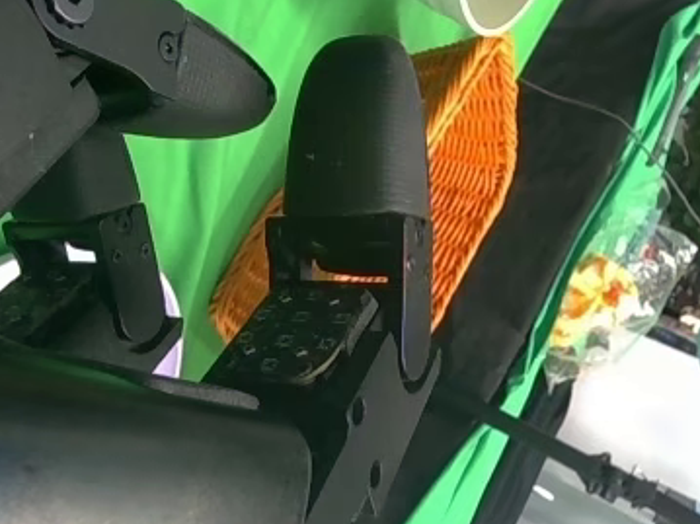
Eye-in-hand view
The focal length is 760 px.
Query: I'd like the distance from the camera to the point at [572, 59]. Answer in a sentence.
Result: In this image, the depth of the point at [572, 59] is roughly 1091 mm.
Query: Let me know whether the point at [589, 43] is farther from the camera than 680 mm.
Result: Yes
Query: Does the point at [535, 14] appear deeper in the image than the point at [459, 0]?
Result: Yes
Query: What is the distance between the point at [476, 396] and the point at [459, 0], measured point to point? Answer in a sentence.
Result: The distance of the point at [476, 396] from the point at [459, 0] is about 630 mm.
